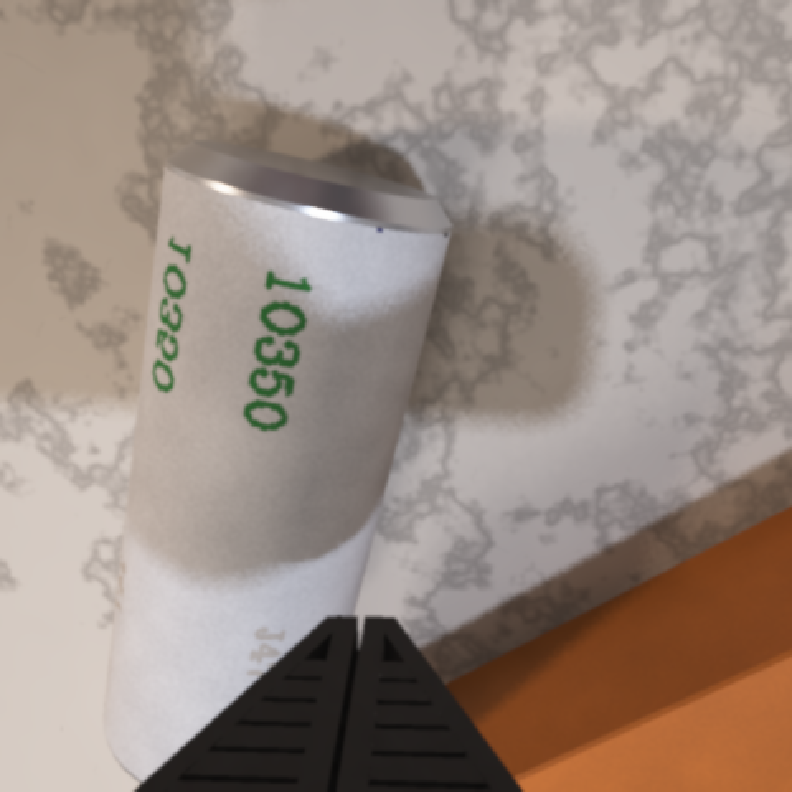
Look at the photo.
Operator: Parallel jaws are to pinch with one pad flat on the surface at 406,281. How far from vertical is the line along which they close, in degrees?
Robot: 54
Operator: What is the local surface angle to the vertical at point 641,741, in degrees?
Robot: 90
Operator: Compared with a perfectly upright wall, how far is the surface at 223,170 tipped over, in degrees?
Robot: 40
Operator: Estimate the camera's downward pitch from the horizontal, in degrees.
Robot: 70
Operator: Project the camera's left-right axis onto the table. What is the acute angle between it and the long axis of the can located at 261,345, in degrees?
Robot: 77
